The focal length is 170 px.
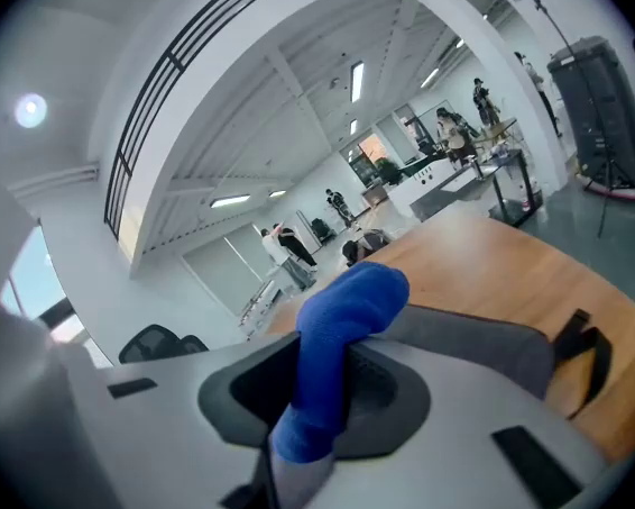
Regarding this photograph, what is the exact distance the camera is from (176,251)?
10.566ft

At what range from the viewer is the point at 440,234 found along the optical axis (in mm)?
488

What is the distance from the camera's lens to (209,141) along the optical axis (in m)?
1.712

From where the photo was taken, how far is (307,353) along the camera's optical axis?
90 mm

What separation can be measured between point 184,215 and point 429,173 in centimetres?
501.4

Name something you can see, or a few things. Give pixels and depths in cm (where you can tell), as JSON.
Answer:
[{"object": "backpack", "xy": [471, 343]}, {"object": "blue cloth", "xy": [341, 326], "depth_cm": 9.3}]

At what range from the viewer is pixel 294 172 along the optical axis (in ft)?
14.883

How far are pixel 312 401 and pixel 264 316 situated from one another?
4.400m

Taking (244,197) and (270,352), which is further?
(244,197)

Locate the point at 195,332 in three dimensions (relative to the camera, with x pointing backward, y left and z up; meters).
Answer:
(-2.771, 2.399, -1.555)

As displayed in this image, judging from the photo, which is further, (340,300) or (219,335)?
(219,335)

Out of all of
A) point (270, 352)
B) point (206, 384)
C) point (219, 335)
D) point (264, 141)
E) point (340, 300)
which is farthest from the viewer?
point (219, 335)

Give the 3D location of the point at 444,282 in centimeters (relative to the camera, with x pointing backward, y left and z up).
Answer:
(-34.3, -29.8, -6.7)

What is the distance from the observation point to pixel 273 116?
2.104 meters

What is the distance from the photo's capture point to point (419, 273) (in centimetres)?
43.2

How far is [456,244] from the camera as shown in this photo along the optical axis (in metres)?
0.403

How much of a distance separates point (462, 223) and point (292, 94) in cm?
273.3

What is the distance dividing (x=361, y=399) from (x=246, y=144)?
317.1cm
